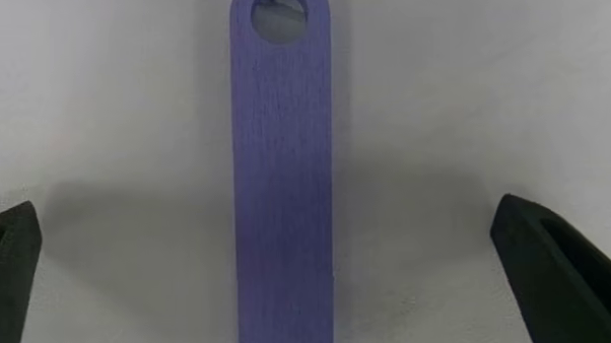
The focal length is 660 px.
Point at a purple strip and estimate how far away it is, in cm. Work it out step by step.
Pixel: (278, 71)
Edges: (234, 205), (330, 203)
Span in pixels = sqrt((330 - 234)^2 + (205 - 203)^2) = 96 px
Physical span: about 1.7 cm
Depth = focal length * physical span / span in pixels = 660 * 1.7 / 96 = 11.7 cm
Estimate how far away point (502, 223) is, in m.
0.119
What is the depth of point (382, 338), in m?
0.130
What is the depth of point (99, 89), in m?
0.126
